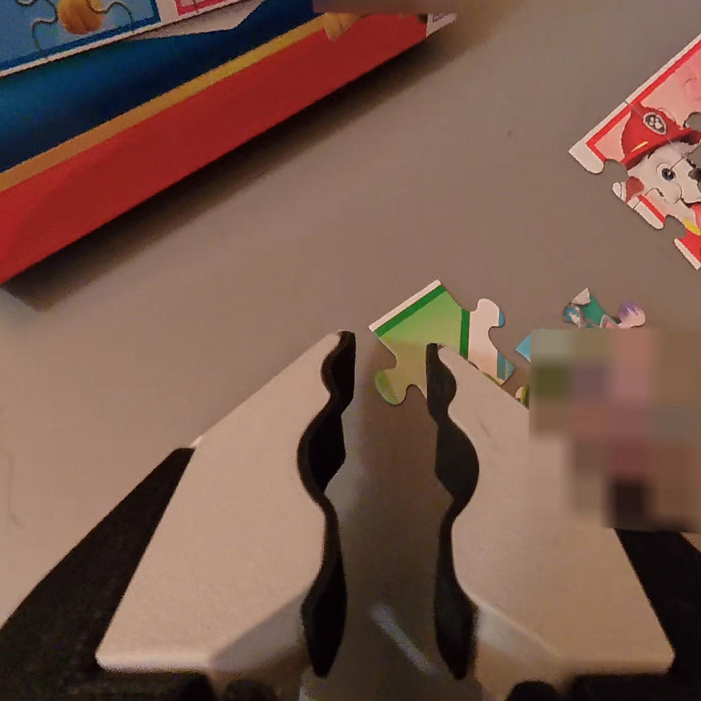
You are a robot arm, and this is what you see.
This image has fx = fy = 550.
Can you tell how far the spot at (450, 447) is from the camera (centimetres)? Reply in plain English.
Measured from the camera, the spot at (450, 447) is 10.2 cm away.
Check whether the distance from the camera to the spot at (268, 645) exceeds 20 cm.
no
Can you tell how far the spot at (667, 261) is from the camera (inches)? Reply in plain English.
The z-distance from the camera to the spot at (667, 261) is 7.8 in.
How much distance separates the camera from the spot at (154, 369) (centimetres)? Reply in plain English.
The range from the camera to the spot at (154, 369) is 16.2 cm.
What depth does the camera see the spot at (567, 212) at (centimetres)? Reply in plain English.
From the viewpoint of this photo, the spot at (567, 212) is 20.2 cm away.
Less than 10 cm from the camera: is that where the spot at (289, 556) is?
yes
